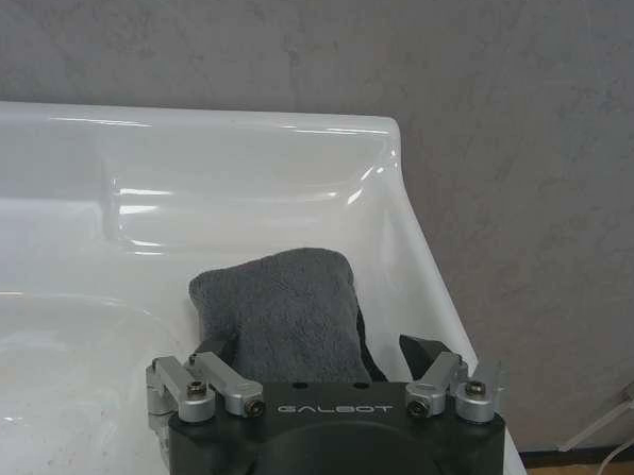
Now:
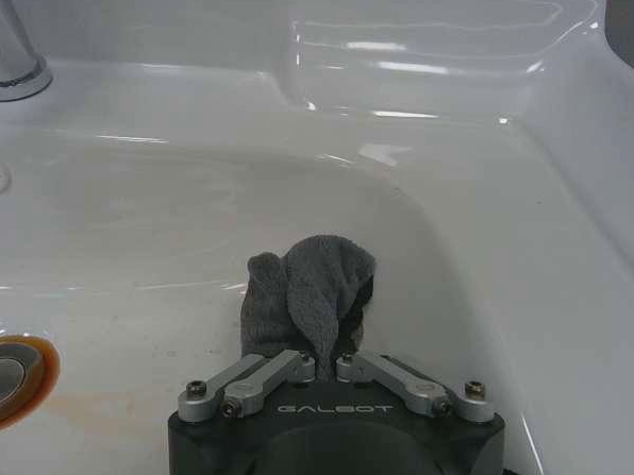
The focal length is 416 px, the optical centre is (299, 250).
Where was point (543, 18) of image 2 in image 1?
[341, 153]
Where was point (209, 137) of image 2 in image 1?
[17, 289]
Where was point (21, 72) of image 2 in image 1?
out of view
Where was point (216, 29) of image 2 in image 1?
[38, 174]
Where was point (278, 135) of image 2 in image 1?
[87, 281]
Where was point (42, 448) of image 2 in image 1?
out of view
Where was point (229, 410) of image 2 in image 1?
on the gripper
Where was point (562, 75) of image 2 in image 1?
[358, 207]
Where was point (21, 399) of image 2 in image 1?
out of view
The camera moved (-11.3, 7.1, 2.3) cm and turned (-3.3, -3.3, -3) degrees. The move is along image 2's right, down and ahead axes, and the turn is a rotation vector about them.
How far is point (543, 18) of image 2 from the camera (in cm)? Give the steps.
Match in image 1: (341, 153)
Lens distortion: small
Without the rotation = (341, 153) rotated by (3.3, 3.3, 3) degrees = (372, 130)
Shift in x = 372 - 543 = -171 px
Pixels from centre = 372 - 299 = 73 px
Depth = (focal length × move right - pixels from centre × move ahead) / shift = (416 × (-11.3) - 73 × 2.3) / (-171) = (-4700.8 - 167.9) / (-171) = -4868.7 / (-171) = 28.5 cm
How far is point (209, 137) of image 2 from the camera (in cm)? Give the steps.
Match in image 1: (17, 289)
Lens distortion: small
Without the rotation = (17, 289) rotated by (3.3, 3.3, 3) degrees = (50, 250)
Shift in x = 50 - 209 = -159 px
Pixels from centre = 50 - 299 = -249 px
Depth = (focal length × move right - pixels from centre × move ahead) / shift = (416 × (-11.3) - (-249) × 2.3) / (-159) = (-4700.8 - (-572.7)) / (-159) = -4128.1 / (-159) = 26.0 cm
